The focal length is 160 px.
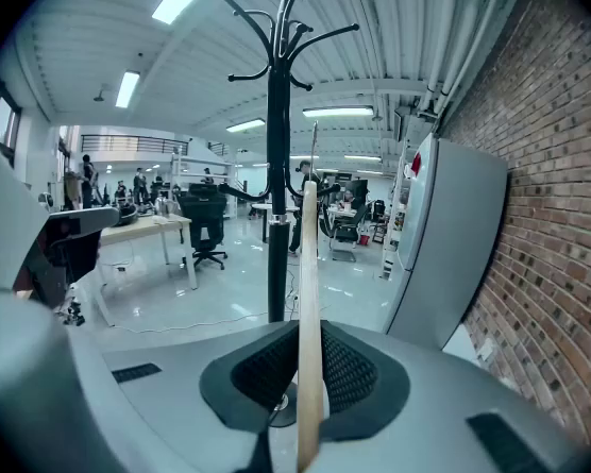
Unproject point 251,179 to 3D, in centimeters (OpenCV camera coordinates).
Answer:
(-130.8, -167.7, 453.2)

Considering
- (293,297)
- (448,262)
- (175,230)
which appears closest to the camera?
(448,262)

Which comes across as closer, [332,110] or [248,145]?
[332,110]

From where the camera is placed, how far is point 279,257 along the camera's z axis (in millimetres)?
392

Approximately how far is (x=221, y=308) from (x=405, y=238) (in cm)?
170.7

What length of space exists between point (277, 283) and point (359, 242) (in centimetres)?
369.4

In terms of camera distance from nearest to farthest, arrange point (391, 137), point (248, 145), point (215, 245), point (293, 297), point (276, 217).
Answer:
point (276, 217), point (293, 297), point (215, 245), point (391, 137), point (248, 145)

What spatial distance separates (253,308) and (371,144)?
15.529 feet

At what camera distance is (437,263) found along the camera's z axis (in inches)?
29.81

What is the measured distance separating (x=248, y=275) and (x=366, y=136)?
4.135 meters

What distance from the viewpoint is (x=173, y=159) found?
3290 mm

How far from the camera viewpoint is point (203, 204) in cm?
162.1

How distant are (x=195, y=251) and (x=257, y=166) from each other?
3.278m

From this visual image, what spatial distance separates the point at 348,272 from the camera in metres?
2.274

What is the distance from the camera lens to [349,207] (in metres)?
3.455

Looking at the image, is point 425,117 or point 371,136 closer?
point 425,117

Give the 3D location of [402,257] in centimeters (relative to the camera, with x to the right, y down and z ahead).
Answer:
(78.3, 15.7, 102.6)

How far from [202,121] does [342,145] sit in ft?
12.193

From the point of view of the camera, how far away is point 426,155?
28.31 inches

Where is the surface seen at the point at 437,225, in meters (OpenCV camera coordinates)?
(0.818, -0.065, 0.727)

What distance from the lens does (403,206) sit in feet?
6.981

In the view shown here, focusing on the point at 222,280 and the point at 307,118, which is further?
the point at 307,118

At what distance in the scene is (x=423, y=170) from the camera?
0.775 m
